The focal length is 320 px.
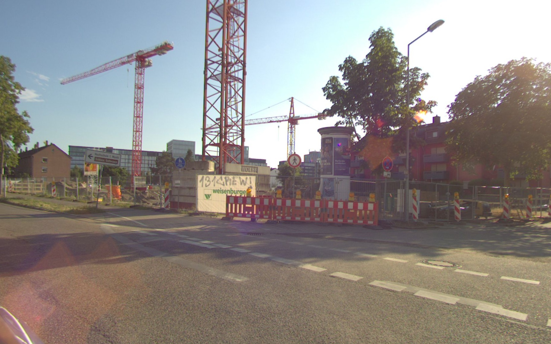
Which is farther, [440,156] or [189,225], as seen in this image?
[440,156]

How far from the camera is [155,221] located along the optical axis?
12.7 meters

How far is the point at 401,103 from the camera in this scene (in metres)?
16.0

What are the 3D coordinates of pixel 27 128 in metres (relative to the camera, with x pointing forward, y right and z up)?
(42.84, -33.38, 5.63)

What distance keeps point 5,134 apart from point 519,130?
4454 cm

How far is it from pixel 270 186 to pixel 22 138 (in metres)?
36.5

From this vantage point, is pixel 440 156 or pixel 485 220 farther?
pixel 440 156

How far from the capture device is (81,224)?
1144 cm

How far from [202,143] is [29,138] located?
33168mm

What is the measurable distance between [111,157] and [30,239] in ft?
33.1

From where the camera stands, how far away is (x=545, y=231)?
13.2 m

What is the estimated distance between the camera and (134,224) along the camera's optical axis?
39.3 ft

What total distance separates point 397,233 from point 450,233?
2053mm

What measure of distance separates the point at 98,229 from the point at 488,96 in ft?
80.5

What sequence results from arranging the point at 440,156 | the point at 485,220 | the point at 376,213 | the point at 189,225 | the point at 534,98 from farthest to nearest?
the point at 440,156
the point at 534,98
the point at 485,220
the point at 376,213
the point at 189,225

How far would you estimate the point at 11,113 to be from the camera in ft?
110

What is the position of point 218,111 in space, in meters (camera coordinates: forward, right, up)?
(22.43, -4.00, 4.14)

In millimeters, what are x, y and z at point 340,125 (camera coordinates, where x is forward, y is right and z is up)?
(13836, 2809, 1956)

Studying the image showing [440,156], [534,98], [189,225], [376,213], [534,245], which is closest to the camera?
[534,245]

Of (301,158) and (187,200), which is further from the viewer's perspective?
(187,200)

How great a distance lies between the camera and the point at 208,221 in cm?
1299

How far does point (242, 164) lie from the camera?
63.2 feet

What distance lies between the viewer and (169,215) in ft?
49.4
